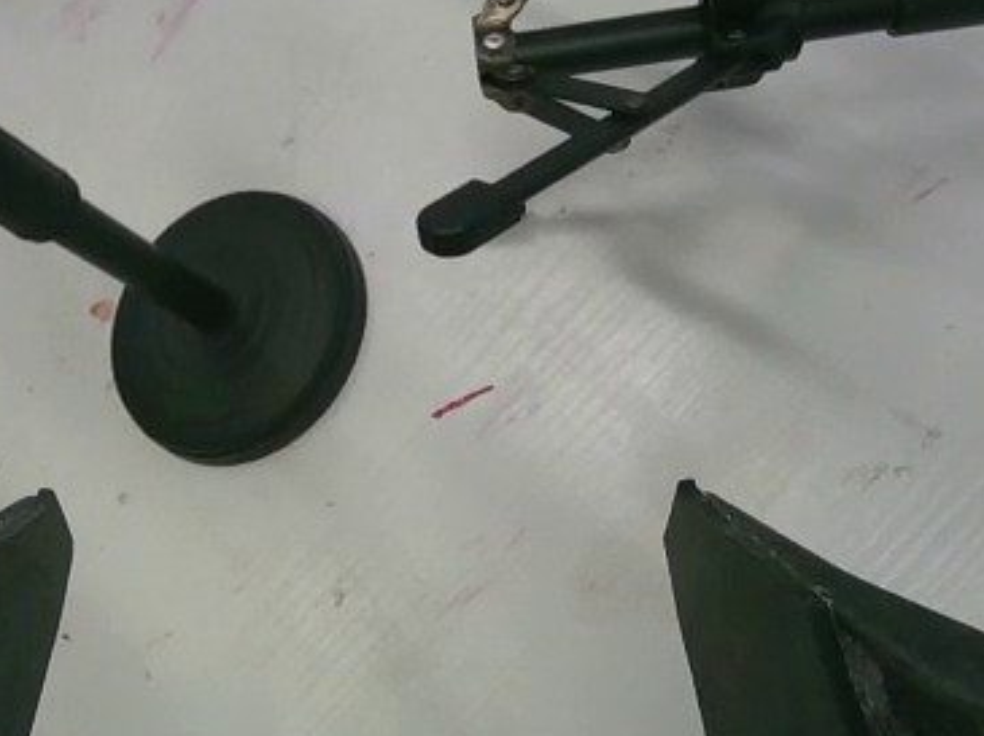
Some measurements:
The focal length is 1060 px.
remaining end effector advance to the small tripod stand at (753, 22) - 0.165 m.
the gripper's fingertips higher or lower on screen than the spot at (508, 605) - Higher.
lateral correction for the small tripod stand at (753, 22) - Right.
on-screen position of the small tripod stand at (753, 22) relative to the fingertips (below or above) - Above.
